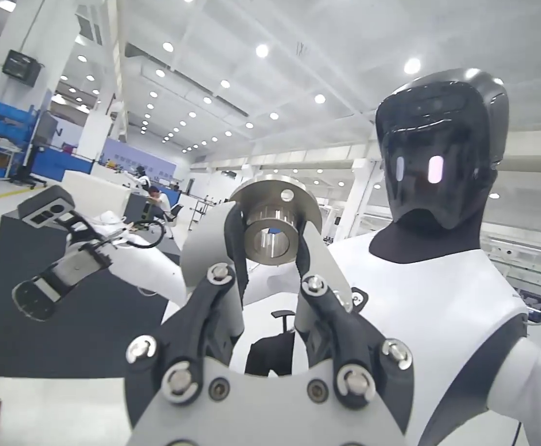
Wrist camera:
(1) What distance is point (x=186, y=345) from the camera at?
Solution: The z-distance from the camera to point (x=186, y=345) is 0.07 m.
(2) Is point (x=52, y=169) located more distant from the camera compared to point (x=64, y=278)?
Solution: Yes
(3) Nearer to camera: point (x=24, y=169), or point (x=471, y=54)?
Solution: Comparing point (x=24, y=169) with point (x=471, y=54), the nearer to the camera is point (x=471, y=54).
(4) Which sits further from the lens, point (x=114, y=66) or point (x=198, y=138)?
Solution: Comparing how far point (x=198, y=138) and point (x=114, y=66) are from the camera, the farther is point (x=198, y=138).
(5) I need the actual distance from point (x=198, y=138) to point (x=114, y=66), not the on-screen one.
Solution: The Euclidean distance from point (x=198, y=138) to point (x=114, y=66) measures 3.32 m.
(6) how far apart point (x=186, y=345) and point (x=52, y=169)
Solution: Taking depth into account, point (x=186, y=345) and point (x=52, y=169) are 7.79 m apart.
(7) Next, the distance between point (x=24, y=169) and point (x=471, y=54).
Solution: Point (x=24, y=169) and point (x=471, y=54) sit about 9.44 m from each other.
